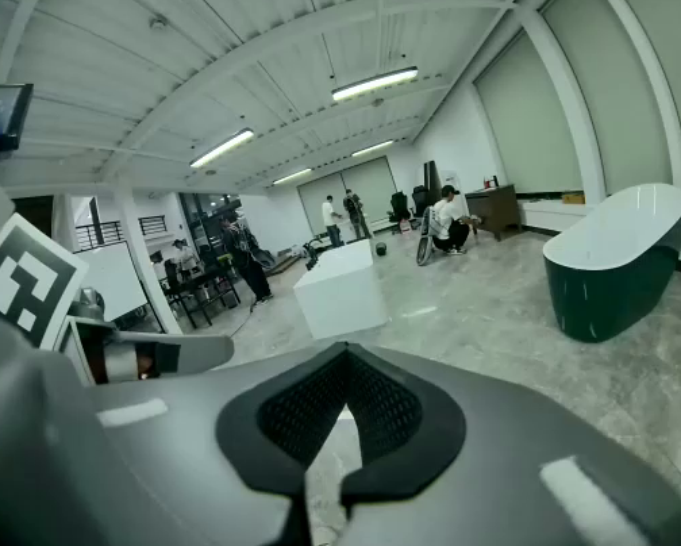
the surface at (469, 250) vs the surface at (445, 337), which is further away
Probably the surface at (469, 250).

Any idea how far the surface at (443, 333) is from the surface at (524, 142)?
Looks like 8.8 ft.

The surface at (303, 134) vs the surface at (393, 152), which is nearer the lens?
It looks like the surface at (303, 134) is nearer.

depth from camera for the surface at (524, 142)
Looks like 5.7 ft.

Say how much deeper the surface at (261, 339) sits than the surface at (443, 333).
About 2.8 ft further away.

